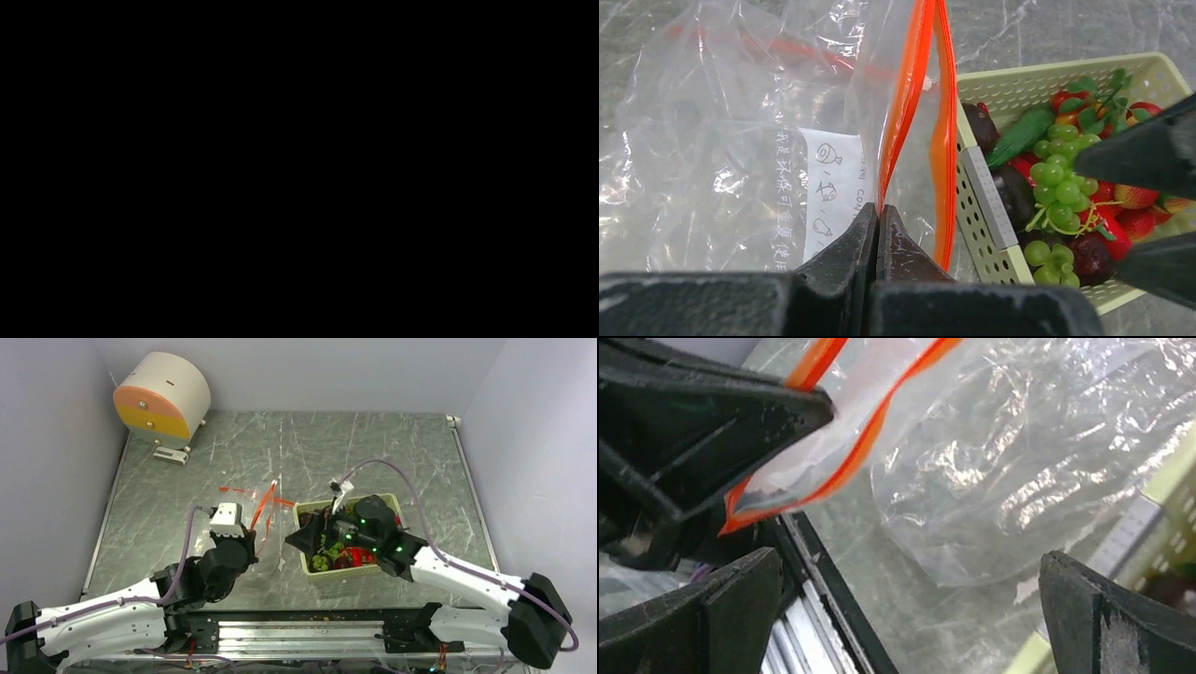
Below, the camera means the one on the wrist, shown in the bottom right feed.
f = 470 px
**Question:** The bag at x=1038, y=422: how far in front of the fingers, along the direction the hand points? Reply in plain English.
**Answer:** The bag at x=1038, y=422 is 18.5cm ahead.

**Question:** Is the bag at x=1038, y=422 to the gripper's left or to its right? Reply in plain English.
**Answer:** The bag at x=1038, y=422? right.

